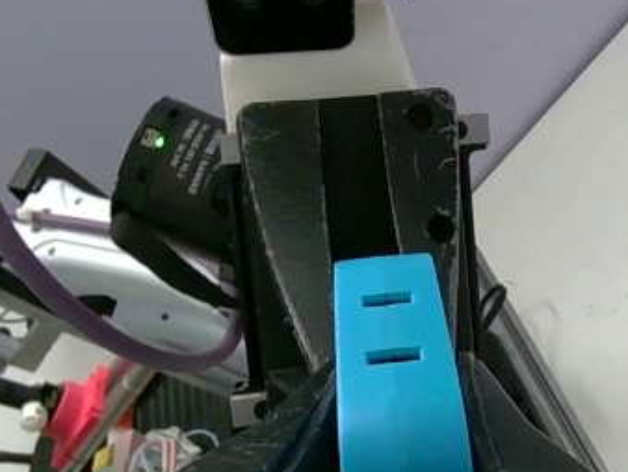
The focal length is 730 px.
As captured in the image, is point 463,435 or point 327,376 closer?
point 463,435

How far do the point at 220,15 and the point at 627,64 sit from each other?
0.593 meters

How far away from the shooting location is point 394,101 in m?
0.202

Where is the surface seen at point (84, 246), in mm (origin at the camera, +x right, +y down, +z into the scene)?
(-132, 7, 451)

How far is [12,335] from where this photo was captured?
3.266ft

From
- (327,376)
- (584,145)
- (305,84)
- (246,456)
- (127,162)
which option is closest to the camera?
(246,456)

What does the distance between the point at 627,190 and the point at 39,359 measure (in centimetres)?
74.3

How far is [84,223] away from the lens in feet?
1.495

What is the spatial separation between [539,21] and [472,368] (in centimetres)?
67.3

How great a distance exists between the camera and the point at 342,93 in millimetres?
222

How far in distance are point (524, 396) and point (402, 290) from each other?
488mm

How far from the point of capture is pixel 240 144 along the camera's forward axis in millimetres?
205

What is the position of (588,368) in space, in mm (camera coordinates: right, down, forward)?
(216, 105, 549)

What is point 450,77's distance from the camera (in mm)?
747

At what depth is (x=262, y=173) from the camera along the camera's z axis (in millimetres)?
198

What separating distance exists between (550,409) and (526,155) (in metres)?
0.310

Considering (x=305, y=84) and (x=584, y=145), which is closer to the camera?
(x=305, y=84)

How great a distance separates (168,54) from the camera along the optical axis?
68.2 cm

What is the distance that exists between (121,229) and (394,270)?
0.190 m

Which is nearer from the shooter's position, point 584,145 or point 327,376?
point 327,376

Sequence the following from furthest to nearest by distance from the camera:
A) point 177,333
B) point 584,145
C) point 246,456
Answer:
point 584,145 > point 177,333 > point 246,456

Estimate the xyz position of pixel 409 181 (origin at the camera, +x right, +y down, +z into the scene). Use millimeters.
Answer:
(26, -14, 194)

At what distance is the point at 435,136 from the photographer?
0.199m
